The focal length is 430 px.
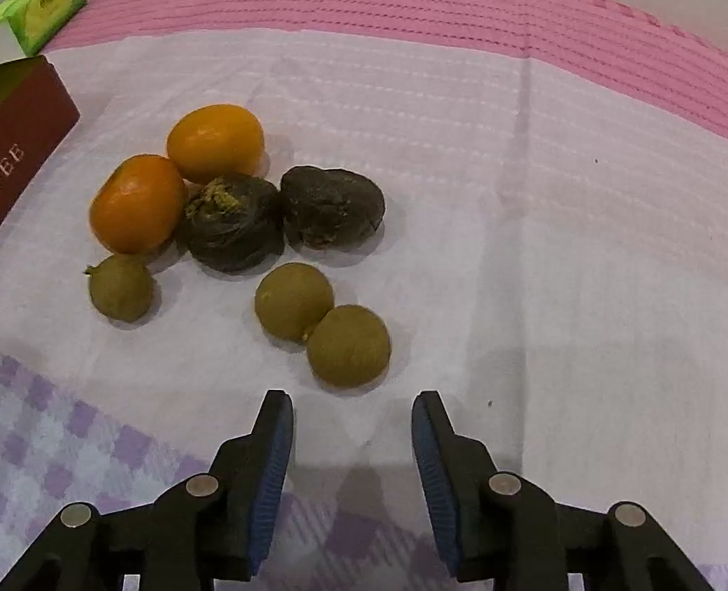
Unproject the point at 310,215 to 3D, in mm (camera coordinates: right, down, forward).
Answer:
(-17, -26, 139)

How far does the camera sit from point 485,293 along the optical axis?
5.85 inches

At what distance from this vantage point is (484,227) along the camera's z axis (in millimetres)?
162

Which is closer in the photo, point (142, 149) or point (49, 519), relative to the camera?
point (49, 519)

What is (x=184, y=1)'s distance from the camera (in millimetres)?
295

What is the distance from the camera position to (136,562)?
62 millimetres

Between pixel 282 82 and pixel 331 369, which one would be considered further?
pixel 282 82

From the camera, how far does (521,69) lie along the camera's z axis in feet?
0.708

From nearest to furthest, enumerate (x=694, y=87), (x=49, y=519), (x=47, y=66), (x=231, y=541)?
(x=231, y=541) → (x=49, y=519) → (x=47, y=66) → (x=694, y=87)

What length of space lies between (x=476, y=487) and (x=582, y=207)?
0.449ft

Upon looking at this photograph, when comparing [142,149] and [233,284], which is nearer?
[233,284]

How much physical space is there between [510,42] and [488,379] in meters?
0.219

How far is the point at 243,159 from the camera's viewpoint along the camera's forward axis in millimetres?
159

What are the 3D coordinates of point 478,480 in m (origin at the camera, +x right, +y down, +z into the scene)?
(0.024, 0.038, 0.080)

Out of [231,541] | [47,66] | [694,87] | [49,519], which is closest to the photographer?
[231,541]

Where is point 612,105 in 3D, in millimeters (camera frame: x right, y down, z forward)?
(145, -110, 202)

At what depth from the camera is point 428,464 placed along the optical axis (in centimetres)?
9.6

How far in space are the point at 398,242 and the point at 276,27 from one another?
0.198 meters

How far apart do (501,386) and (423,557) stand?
0.059m

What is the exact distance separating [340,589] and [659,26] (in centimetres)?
44.5

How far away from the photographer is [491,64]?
0.713ft

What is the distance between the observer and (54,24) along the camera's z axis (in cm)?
30.2

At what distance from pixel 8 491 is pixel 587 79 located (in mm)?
360
